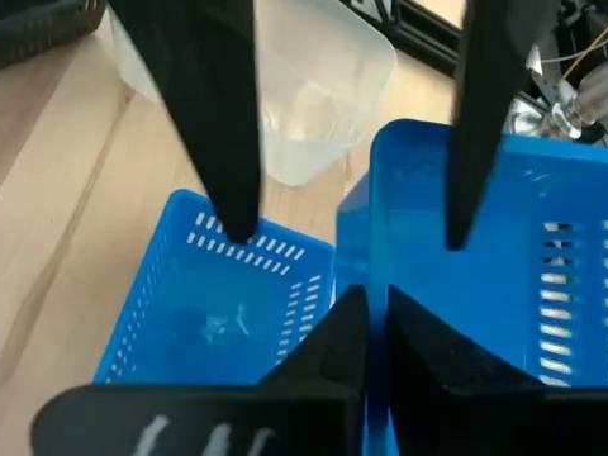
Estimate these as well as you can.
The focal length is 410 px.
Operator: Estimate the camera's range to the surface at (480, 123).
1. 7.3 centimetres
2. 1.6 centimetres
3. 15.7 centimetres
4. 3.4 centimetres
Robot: 1
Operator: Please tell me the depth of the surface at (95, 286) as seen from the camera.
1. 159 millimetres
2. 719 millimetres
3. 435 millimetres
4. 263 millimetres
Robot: 4
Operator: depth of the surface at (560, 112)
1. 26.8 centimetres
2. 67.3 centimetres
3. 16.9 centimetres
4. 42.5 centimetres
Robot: 4
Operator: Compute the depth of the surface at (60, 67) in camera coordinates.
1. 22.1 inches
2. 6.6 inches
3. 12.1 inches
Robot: 3
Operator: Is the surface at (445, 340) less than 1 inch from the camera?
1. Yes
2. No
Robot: 2
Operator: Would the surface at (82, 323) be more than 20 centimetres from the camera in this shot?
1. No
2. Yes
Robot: 2
